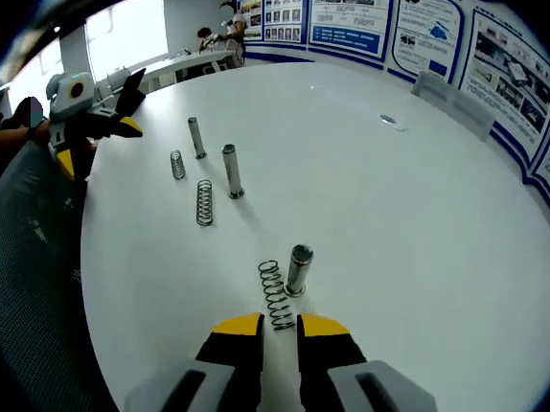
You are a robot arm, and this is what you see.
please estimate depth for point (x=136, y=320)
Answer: 0.119 m
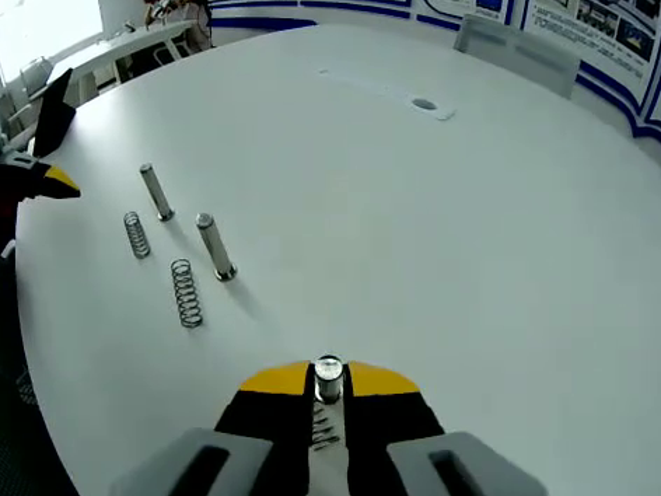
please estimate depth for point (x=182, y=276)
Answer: 0.209 m
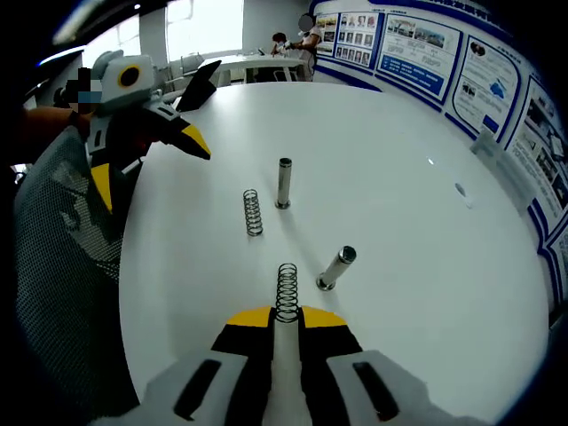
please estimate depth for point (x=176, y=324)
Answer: 0.122 m
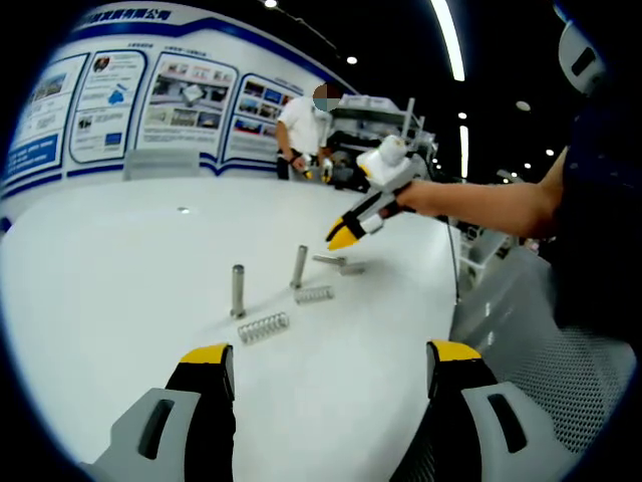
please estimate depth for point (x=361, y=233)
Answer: 0.332 m
